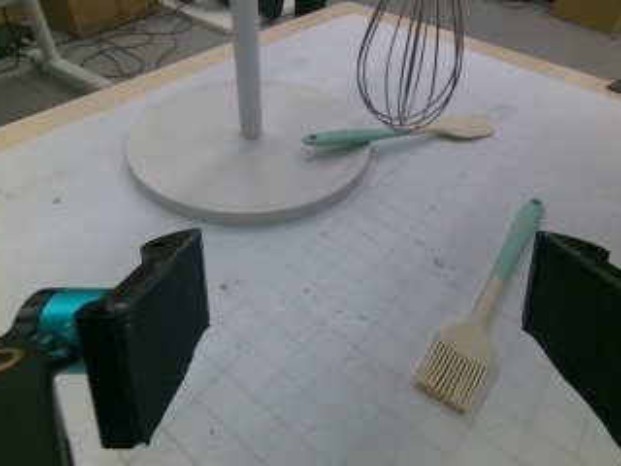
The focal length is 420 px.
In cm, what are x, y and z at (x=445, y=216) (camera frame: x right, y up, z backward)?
(10.5, 1.3, -32.4)

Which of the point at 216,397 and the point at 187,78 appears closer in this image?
the point at 216,397

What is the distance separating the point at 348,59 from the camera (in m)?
0.520

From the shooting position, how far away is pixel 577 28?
250.3cm

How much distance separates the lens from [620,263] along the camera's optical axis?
29.7 centimetres

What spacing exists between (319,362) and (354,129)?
0.751 feet

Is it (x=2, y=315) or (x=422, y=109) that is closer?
(x=2, y=315)

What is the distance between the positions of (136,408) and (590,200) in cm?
38.8

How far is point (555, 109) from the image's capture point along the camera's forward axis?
18.03 inches

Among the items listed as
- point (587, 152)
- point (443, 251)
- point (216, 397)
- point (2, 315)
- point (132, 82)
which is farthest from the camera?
point (132, 82)

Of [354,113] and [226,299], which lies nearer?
[226,299]

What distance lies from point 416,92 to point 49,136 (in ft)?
1.205

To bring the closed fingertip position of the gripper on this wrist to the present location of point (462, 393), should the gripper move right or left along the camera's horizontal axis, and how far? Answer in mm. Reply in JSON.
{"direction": "right", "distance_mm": 67}

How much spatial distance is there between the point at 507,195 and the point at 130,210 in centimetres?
29.9

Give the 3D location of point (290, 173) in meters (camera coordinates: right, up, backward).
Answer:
(-0.016, 0.047, -0.336)

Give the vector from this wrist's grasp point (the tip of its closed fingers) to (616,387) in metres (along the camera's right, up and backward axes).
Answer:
(0.040, -0.019, 0.042)

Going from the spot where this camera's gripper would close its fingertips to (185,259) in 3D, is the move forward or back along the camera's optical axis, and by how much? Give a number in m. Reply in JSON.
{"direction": "back", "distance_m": 0.026}

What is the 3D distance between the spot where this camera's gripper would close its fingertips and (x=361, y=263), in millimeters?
175

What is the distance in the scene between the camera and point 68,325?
2.95 inches

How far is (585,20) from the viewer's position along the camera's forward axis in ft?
8.200

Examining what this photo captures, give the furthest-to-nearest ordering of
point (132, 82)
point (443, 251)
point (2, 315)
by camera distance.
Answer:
point (132, 82) → point (443, 251) → point (2, 315)

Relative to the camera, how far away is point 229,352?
0.236 meters

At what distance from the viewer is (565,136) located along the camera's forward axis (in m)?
0.417

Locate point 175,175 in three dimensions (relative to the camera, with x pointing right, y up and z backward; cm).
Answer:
(-10.3, 4.4, -32.6)

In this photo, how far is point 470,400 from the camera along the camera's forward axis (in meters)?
0.217

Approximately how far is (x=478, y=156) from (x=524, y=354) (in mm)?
204

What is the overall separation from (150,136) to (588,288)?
0.353 meters
